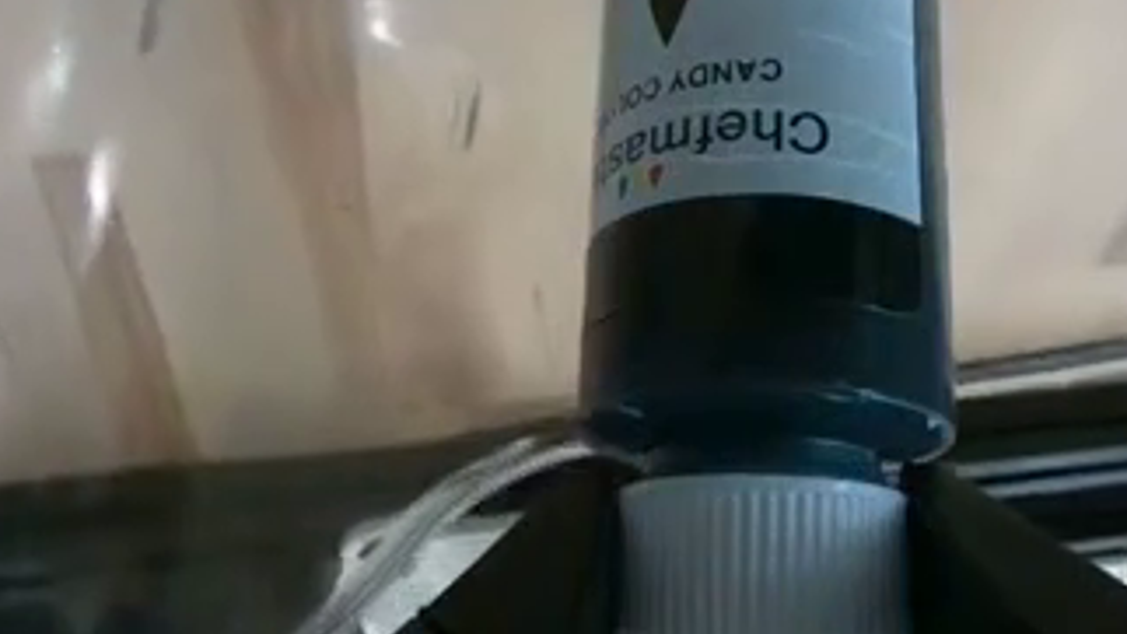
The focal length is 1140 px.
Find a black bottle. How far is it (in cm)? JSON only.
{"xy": [764, 327], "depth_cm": 9.1}
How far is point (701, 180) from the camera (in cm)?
9.7
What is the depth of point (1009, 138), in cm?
22.7
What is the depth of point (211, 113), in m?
0.19
